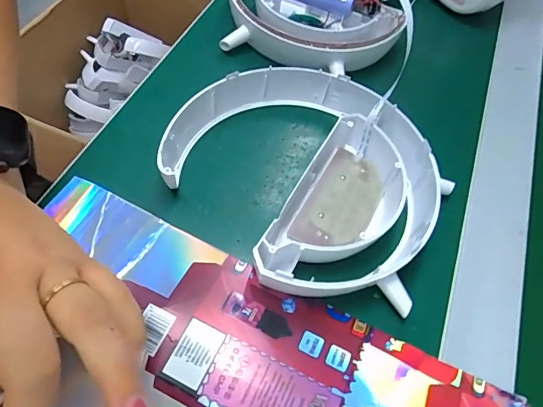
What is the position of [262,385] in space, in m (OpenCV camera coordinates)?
(-0.005, 0.090, 0.208)

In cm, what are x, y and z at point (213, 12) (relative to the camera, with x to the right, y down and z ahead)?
(-5.1, -16.7, 36.8)

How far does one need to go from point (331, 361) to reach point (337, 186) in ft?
0.357

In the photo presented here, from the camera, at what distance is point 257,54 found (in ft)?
1.133

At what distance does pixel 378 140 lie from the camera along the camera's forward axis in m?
0.278

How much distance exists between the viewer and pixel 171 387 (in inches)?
8.07

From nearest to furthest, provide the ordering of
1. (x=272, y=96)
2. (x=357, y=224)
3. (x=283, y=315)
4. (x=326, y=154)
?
1. (x=283, y=315)
2. (x=357, y=224)
3. (x=326, y=154)
4. (x=272, y=96)

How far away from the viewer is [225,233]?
0.255 m

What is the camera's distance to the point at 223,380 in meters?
0.208

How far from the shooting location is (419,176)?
27.5 cm

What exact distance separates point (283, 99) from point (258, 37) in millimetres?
58

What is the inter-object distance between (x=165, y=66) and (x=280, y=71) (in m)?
0.091

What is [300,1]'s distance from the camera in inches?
13.20

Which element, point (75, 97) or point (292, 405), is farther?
point (75, 97)

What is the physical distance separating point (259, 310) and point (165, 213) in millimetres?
83

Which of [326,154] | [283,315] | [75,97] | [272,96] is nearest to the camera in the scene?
[283,315]

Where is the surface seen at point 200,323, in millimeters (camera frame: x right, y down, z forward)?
(-37, 63, 221)

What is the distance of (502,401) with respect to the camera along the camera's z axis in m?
0.217

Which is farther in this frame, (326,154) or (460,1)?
(460,1)

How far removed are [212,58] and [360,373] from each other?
255 millimetres

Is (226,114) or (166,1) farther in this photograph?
(166,1)

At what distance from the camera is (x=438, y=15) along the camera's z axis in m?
0.409
